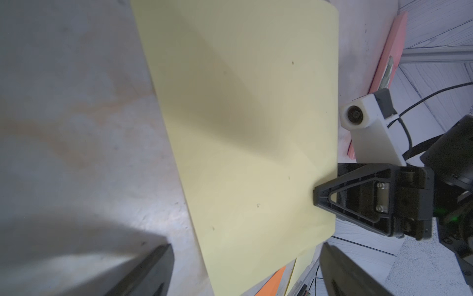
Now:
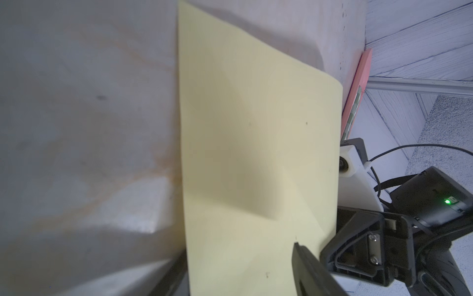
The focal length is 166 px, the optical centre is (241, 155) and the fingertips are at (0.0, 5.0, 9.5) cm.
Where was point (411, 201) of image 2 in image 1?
[445, 157]
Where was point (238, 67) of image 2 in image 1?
out of view
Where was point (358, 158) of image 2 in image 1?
[377, 108]
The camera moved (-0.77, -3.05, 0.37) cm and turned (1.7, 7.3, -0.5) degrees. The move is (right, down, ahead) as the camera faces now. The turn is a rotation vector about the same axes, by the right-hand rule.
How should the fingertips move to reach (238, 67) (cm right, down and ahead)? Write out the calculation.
Match in image 1: out of view, so can't triangulate
Estimated depth ≈ 7.7 cm
Right of the camera ≈ -0.1 cm
Down from the camera ≈ -3.8 cm
Offset = (right, down, depth) - fingertips = (-0.1, -3.8, 7.7) - (0.0, 5.0, 9.5) = (-0.1, -8.8, -1.8) cm
Is that point where the fingertips would close? no
